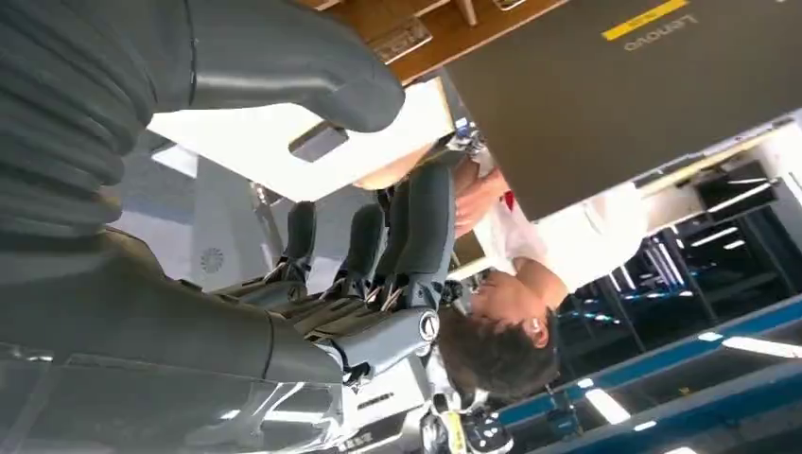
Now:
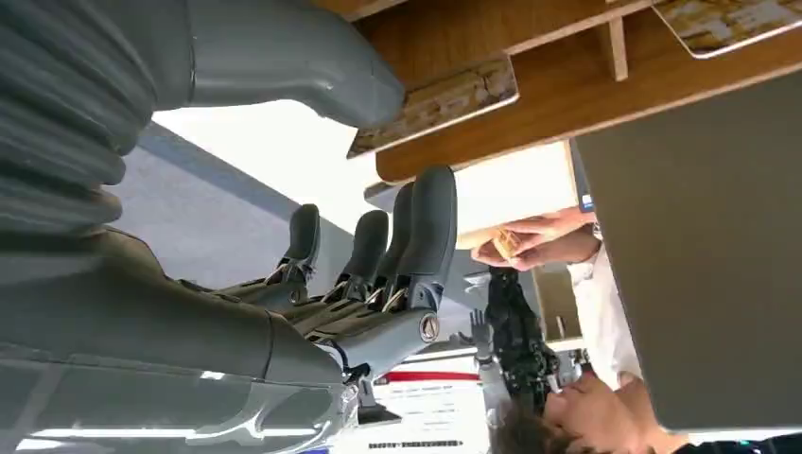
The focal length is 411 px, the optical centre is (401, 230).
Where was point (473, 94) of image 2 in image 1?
[407, 39]
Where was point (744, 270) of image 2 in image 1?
[556, 128]
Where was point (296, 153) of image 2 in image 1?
[232, 122]
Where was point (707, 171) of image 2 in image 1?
[529, 78]
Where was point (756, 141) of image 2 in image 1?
[551, 55]
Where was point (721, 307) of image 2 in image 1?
[548, 151]
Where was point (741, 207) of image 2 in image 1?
[550, 95]
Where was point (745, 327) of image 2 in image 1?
[561, 158]
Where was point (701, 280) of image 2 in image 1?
[537, 140]
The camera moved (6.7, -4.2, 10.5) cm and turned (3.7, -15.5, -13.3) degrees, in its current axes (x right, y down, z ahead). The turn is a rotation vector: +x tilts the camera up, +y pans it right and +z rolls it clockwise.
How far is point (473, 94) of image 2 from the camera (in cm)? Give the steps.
Same point in image 1: (407, 39)
Lens distortion: small
Without the rotation = (407, 39) rotated by (-3.7, 15.5, 13.3) degrees = (562, 80)
Parallax in x = 562 - 473 = 89 px
Pixels from centre = 562 - 401 = 161 px
Depth = (focal length * move right - pixels from centre * move ahead) / parallax = (411 * 6.7 - 161 * 10.5) / 89 = (2753.7 - 1690.5) / 89 = 1063.2 / 89 = 11.9 cm
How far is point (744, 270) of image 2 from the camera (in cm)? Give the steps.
Same point in image 1: (556, 128)
Lens distortion: small
Without the rotation = (556, 128) rotated by (-3.7, 15.5, 13.3) degrees = (718, 199)
Parallax in y = 199 - 270 = -71 px
Pixels from centre = 199 - 230 = -31 px
Depth = (focal length * move down - pixels from centre * move ahead) / parallax = (411 * (-4.2) - (-31) * 10.5) / (-71) = (-1726.2 - (-325.5)) / (-71) = -1400.7 / (-71) = 19.7 cm
